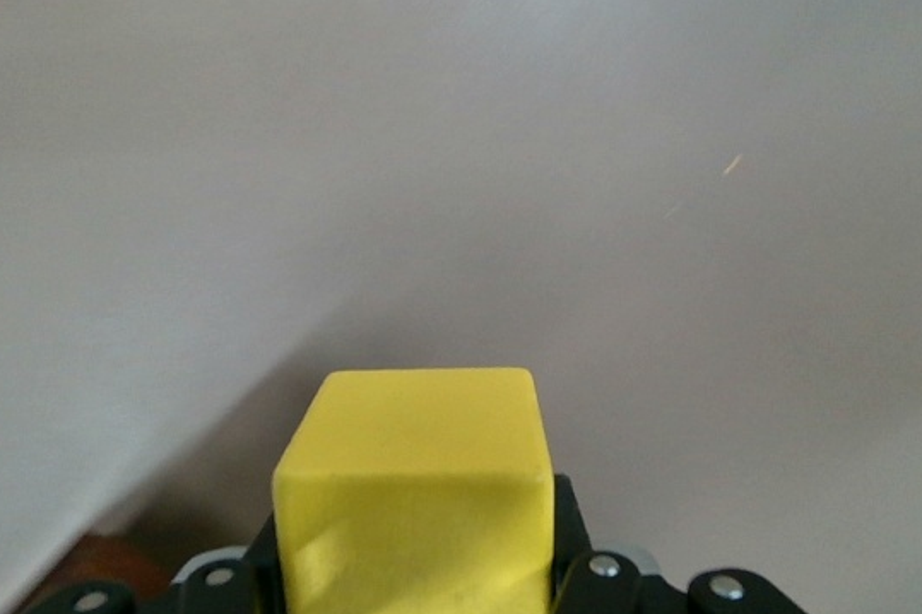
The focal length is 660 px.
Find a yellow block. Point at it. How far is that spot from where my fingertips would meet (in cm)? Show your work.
Where the fingertips would meet: at (429, 507), depth: about 16.4 cm
Yellow block: at (413, 481), depth: about 11.6 cm
Forward = object depth - fingertip depth = 11.6 - 16.4 = -4.8 cm
Right of the fingertips: about 0.0 cm
Down from the fingertips: about -2.2 cm
Total distance = sqrt(forward^2 + right^2 + down^2) = sqrt((-4.8)^2 + 0.0^2 + (-2.2)^2) = 5.3 cm
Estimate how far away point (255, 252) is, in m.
0.44
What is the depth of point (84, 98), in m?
0.41
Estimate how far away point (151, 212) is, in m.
0.43
